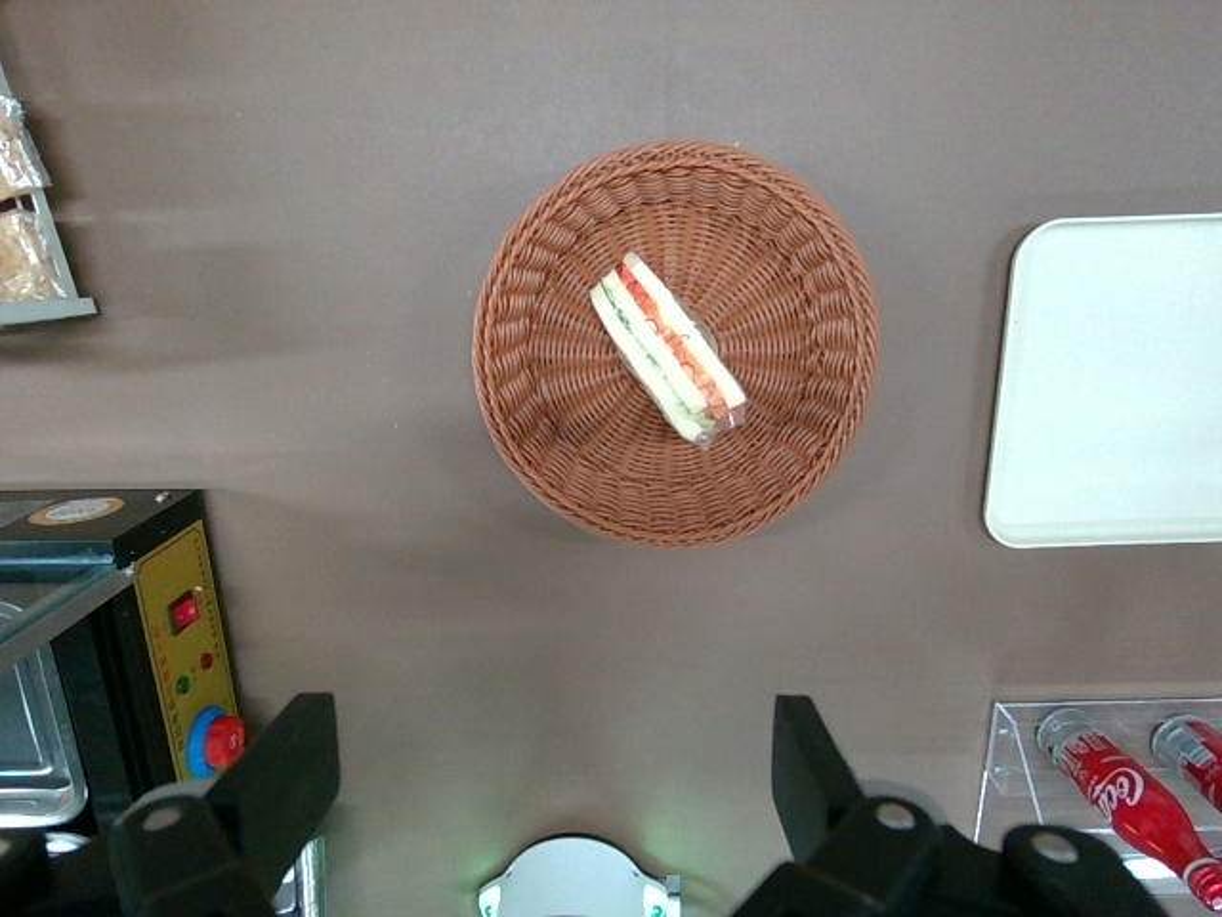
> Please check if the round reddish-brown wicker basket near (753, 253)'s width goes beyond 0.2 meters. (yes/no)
yes
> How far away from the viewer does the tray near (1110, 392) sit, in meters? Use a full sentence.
The range from the camera to the tray near (1110, 392) is 0.594 meters.
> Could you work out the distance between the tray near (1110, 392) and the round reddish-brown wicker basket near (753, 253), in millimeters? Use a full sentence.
In the real scene, the tray near (1110, 392) and the round reddish-brown wicker basket near (753, 253) are separated by 315 millimeters, point to point.
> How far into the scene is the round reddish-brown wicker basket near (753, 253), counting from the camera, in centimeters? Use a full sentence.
The round reddish-brown wicker basket near (753, 253) lies at roughly 55.4 centimeters from the camera.
